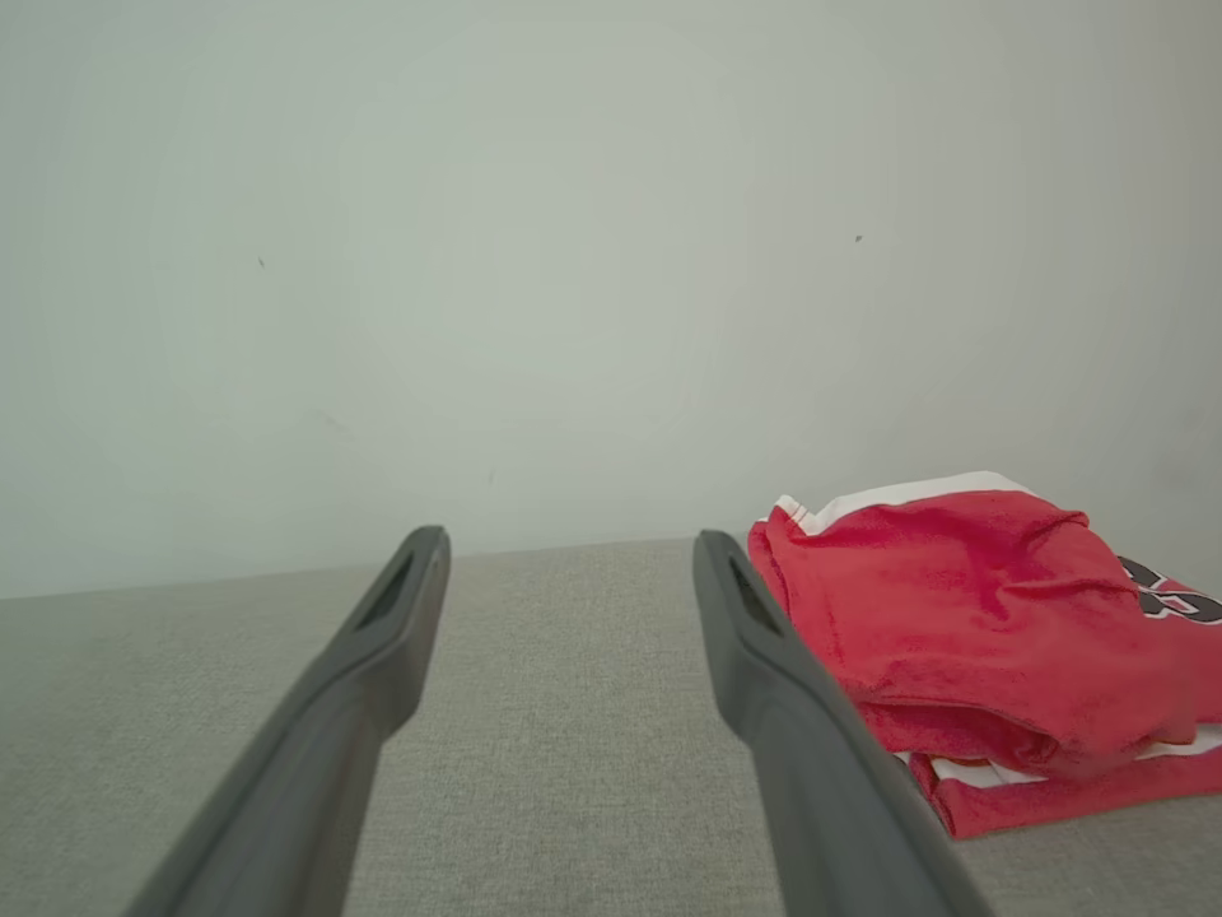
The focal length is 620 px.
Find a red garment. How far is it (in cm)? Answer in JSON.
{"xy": [1074, 692], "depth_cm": 20.3}
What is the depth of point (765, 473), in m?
0.652
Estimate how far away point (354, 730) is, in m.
0.073
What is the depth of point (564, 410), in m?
0.641
